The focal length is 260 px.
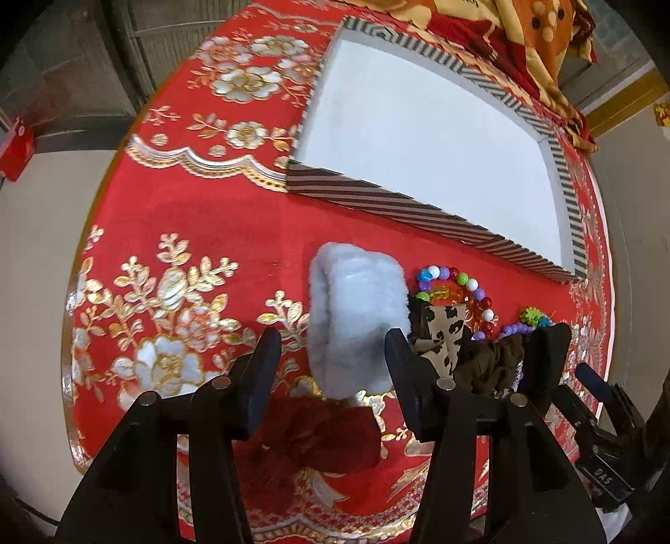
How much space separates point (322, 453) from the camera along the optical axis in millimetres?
125

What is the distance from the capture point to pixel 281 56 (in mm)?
186

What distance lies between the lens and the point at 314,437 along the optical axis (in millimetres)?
125

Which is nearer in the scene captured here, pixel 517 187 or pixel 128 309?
pixel 128 309

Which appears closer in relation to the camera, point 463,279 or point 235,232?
point 235,232

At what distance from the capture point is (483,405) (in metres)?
0.067

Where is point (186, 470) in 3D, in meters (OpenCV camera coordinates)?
(-0.100, 0.136, 0.117)

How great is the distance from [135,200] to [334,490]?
0.812 feet

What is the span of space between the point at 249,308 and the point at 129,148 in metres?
0.151

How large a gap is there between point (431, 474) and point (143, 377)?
167mm

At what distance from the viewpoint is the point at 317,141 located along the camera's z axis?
0.172m

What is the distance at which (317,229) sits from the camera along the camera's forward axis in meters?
0.164

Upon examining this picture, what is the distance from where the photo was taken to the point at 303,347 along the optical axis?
0.150 m

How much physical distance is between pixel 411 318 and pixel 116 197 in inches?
8.23

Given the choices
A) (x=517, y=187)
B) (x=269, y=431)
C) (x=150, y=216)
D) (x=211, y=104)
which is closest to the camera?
(x=269, y=431)

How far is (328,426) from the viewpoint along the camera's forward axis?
0.127 meters

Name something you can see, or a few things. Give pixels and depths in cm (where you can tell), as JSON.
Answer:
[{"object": "metal grille", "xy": [167, 37]}, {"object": "bead bracelet", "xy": [452, 285]}, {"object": "dark red scrunchie", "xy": [322, 435], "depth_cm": 12.6}, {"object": "striped tray", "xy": [377, 196], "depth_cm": 14.3}, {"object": "white fluffy scrunchie", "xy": [356, 322], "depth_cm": 12.0}, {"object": "leopard bow", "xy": [440, 334], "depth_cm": 13.2}]

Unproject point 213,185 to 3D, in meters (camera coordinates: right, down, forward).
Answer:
(-0.079, -0.059, 0.153)
